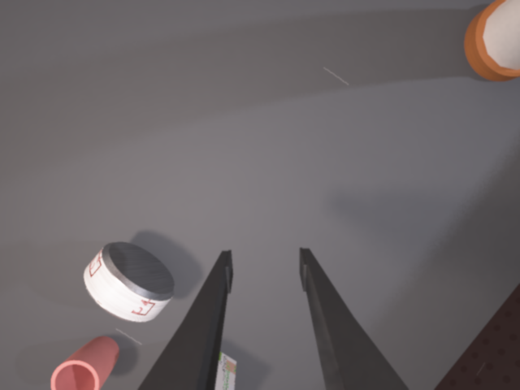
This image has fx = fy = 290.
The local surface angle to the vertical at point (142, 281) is 0 degrees.
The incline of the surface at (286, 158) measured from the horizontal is 0 degrees.
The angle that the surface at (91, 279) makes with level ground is 38 degrees.
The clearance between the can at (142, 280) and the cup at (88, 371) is 7.0 cm.
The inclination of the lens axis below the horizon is 87 degrees.
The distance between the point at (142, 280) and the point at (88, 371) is 15.6 cm.
